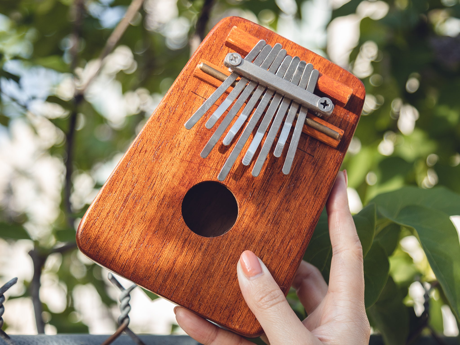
What is the distance between the camera and the metal tine at [252, 123], in metres?
0.236 m

Guess how far the spot at [204, 208] is from the lens. (in metres)
0.285 m

So is the row of metal tines at [269, 99] further from the camera than 0.49 m, would you say? Reply YES or NO.
NO

